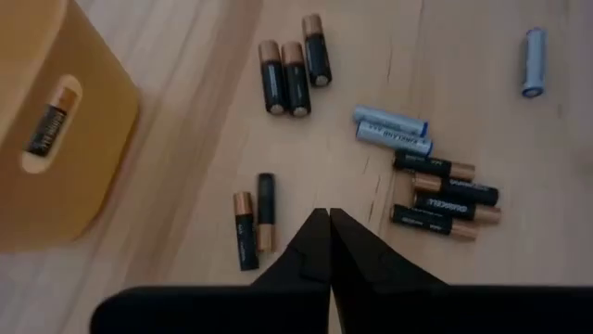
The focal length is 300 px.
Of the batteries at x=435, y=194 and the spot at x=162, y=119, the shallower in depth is the batteries at x=435, y=194.
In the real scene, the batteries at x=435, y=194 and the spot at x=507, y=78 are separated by 0.09 m, point to point.
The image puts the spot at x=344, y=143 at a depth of 0.18 m.
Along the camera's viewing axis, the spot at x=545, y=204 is 0.16 m out.
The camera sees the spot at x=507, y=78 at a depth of 0.18 m.
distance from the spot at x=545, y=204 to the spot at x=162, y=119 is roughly 0.23 m
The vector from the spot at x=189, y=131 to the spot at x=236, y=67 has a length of 0.05 m.
